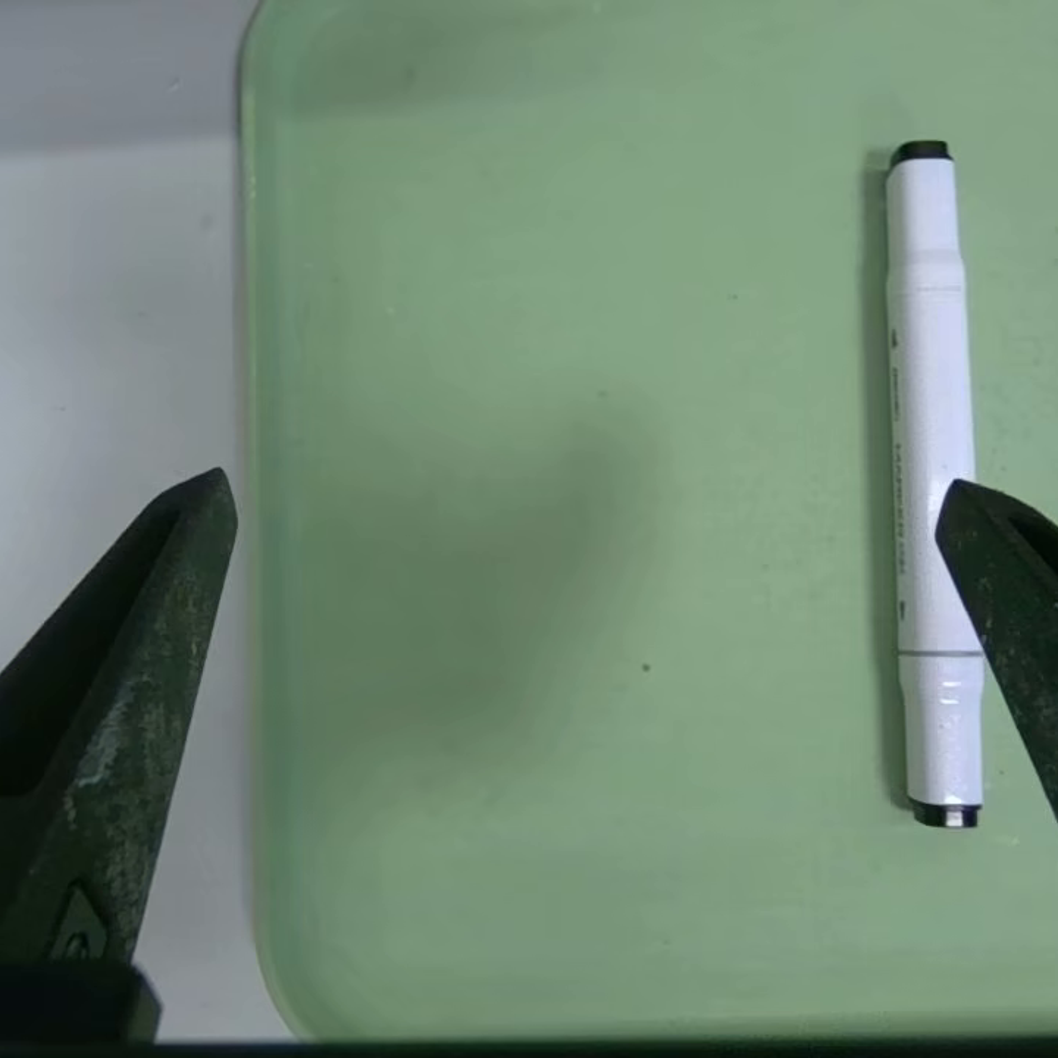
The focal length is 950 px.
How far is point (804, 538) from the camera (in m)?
0.225
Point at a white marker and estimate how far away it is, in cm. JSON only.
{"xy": [942, 663], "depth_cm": 20.5}
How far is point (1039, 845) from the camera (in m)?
0.215
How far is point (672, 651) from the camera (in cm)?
22.3
